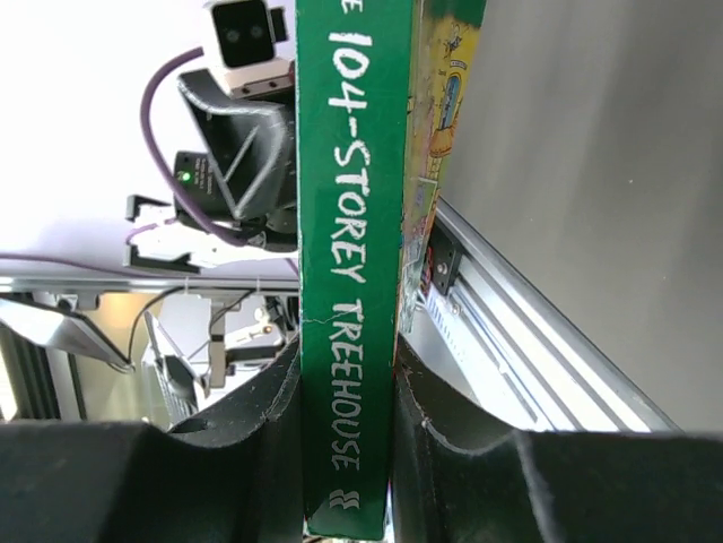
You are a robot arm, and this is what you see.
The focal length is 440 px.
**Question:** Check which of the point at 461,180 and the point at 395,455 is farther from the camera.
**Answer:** point at 461,180

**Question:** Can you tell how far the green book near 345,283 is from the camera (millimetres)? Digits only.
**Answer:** 94

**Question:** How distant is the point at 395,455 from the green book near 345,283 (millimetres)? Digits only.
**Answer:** 42

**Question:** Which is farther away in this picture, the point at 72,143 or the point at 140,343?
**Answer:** point at 140,343

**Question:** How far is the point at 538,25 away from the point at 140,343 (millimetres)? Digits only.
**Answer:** 902

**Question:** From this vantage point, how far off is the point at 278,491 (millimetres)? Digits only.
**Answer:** 71

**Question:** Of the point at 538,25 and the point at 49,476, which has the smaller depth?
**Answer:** point at 49,476

